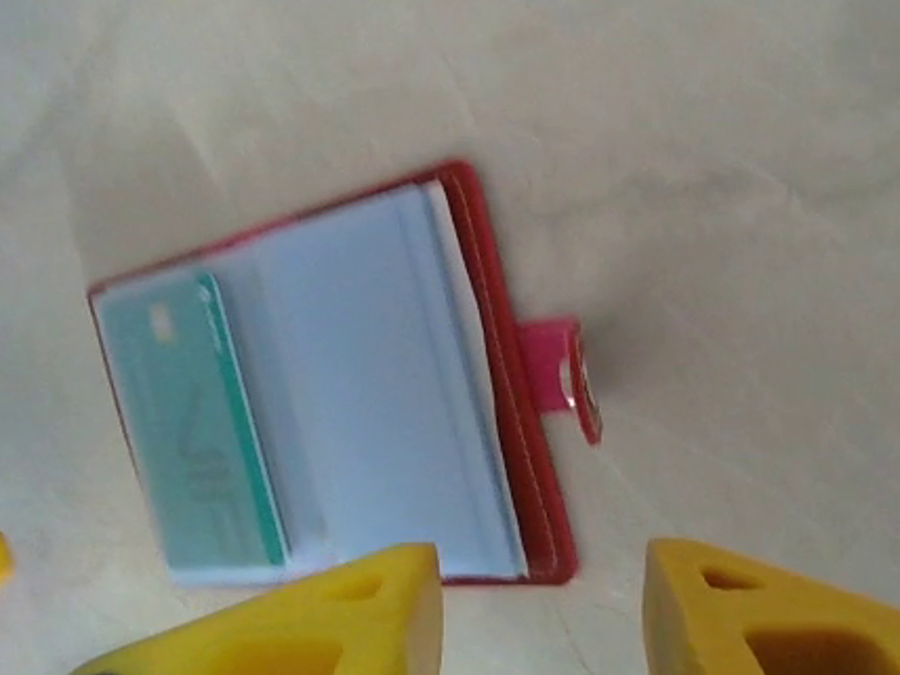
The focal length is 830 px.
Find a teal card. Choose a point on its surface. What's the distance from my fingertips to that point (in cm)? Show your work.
Where the fingertips would meet: at (540, 587), depth ~ 9.3 cm
Teal card: at (169, 348), depth ~ 24.2 cm
Ahead = object depth - fingertip depth = 24.2 - 9.3 = 14.9 cm
Right of the fingertips ~ -10.7 cm
Down from the fingertips ~ -1.4 cm
Distance = sqrt(ahead**2 + right**2 + down**2) = sqrt(14.9**2 + (-10.7)**2 + (-1.4)**2) = 18.4 cm
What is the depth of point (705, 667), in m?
0.064
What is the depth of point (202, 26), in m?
0.237
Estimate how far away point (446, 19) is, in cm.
19.6
